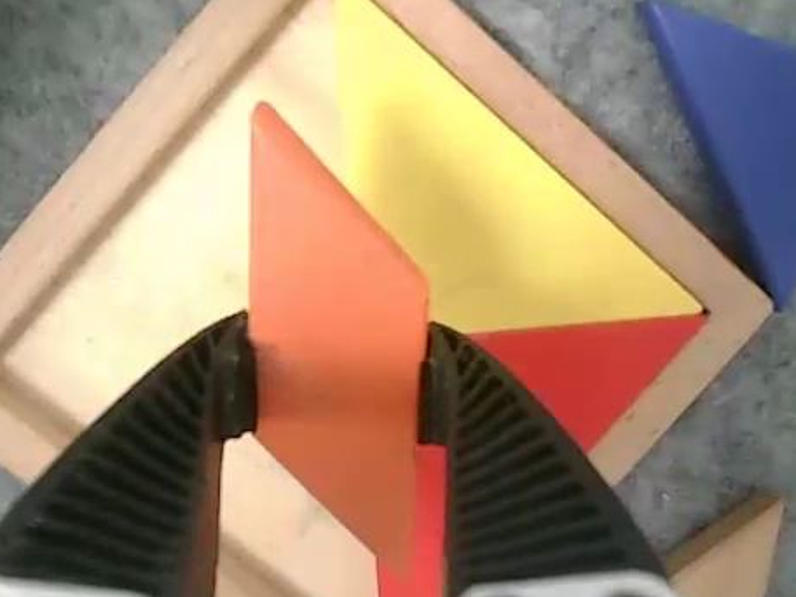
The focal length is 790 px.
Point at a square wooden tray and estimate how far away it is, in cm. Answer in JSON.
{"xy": [135, 117], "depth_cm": 14.7}
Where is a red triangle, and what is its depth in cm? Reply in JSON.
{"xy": [587, 362], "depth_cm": 15.7}
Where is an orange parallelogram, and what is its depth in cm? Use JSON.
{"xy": [327, 276], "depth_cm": 12.2}
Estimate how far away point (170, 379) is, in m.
0.109
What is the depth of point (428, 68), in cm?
14.9
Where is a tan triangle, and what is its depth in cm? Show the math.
Position in the image: (727, 545)
Opposite edges: (672, 552), (771, 573)
Span in pixels = sqrt((771 - 672)^2 + (573 - 552)^2) = 101 px
Real span: about 2.1 cm
Distance = focal length * real span / span in pixels = 790 * 2.1 / 101 = 16.4 cm
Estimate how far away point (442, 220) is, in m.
0.153
